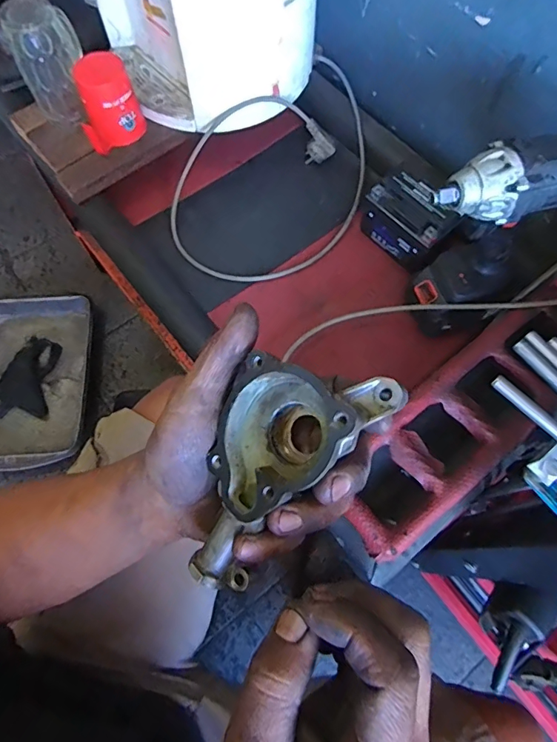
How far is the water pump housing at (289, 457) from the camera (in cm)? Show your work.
Opposite edges: (390, 377), (207, 587)
Physical size ≈ 14.9 cm
Apparent size = √((390 - 207)² + (587 - 377)²) = 279 px
Focal length ≈ 460 px
Depth = focal length × physical size / apparent size = 460 × 14.9 / 279 = 24.6 cm
